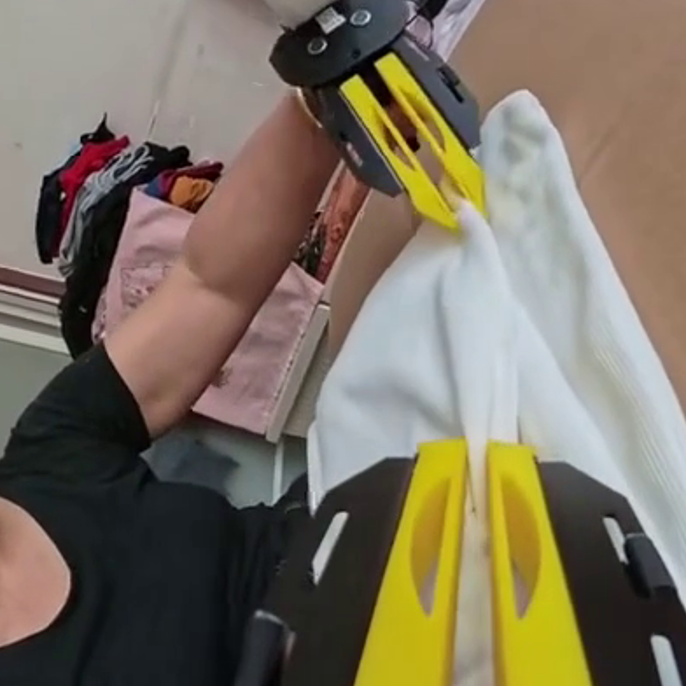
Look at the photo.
For this image, determine the depth of pixel (x=641, y=399). I need it in cm. Round it.
approx. 22cm
what is distance of pixel (x=637, y=23) to the camera
I need it in cm. Round it.
approx. 35cm
From the camera's point of view, how much farther is pixel (x=615, y=37) than pixel (x=634, y=128) in cm? Round it.
approx. 6cm
whether pixel (x=627, y=450) is farther from the viewer than pixel (x=179, y=564)
no
the depth at pixel (x=161, y=265) in cm? Round it.
approx. 181cm
